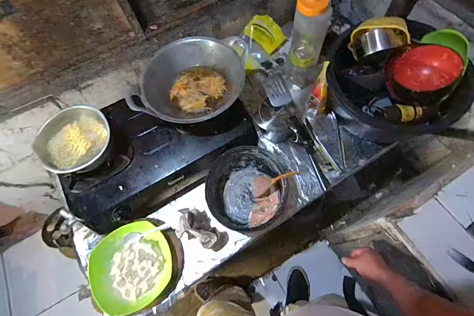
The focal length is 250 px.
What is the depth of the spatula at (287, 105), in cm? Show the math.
Opposite edges: (270, 71), (309, 153)
Real size ≈ 29.9 cm
Apparent size = sqrt((309 - 270)^2 + (153 - 71)^2) = 91 px
Distance = focal length * real size / apparent size = 250 * 29.9 / 91 = 82.1 cm
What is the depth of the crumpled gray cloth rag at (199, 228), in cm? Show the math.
Opposite edges: (178, 220), (218, 236)
Real size ≈ 12.7 cm
Apparent size = sqrt((218 - 178)^2 + (236 - 220)^2) = 43 px
Distance = focal length * real size / apparent size = 250 * 12.7 / 43 = 73.8 cm
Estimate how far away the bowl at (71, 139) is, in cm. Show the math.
Opposite edges: (34, 140), (110, 139)
Real size ≈ 22.3 cm
Apparent size = sqrt((110 - 34)^2 + (140 - 139)^2) = 76 px
Distance = focal length * real size / apparent size = 250 * 22.3 / 76 = 73.4 cm
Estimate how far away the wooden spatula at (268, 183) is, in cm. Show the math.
Opposite edges: (253, 194), (298, 171)
Real size ≈ 15.5 cm
Apparent size = sqrt((298 - 253)^2 + (194 - 171)^2) = 51 px
Distance = focal length * real size / apparent size = 250 * 15.5 / 51 = 76.0 cm
